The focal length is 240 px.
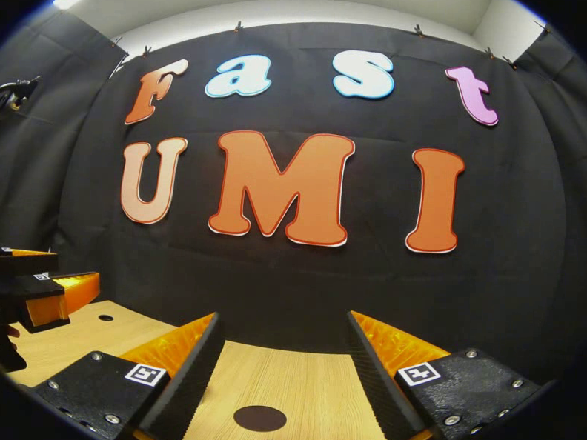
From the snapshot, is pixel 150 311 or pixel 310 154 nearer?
pixel 310 154

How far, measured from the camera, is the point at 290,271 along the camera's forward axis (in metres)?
0.58

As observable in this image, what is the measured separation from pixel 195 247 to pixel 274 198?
26.8cm

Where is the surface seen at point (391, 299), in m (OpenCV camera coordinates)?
(0.256, 0.234, 0.548)

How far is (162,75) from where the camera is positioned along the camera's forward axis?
0.65m

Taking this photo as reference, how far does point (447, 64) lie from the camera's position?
0.53 meters

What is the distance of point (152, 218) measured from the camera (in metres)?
0.62

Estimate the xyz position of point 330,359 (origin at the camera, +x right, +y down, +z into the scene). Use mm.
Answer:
(111, 449, 560)

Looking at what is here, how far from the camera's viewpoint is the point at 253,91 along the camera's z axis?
0.60 metres

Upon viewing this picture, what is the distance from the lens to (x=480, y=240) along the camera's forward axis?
0.50 m

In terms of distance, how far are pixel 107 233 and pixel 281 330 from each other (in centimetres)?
68.7

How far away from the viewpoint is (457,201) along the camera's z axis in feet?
1.68

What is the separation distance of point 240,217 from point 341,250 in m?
0.26

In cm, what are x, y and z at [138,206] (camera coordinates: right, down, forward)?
(-48.6, -4.7, 63.4)

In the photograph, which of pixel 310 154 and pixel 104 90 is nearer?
pixel 310 154

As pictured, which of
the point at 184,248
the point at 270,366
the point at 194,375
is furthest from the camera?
the point at 184,248

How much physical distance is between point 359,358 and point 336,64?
791mm

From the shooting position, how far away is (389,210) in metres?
0.54

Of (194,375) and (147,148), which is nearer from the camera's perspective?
(194,375)

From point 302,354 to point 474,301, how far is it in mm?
539

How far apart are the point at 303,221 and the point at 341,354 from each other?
1.527 feet

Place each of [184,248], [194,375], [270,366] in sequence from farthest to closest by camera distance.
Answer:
[184,248] → [270,366] → [194,375]

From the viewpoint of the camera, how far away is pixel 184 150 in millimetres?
608
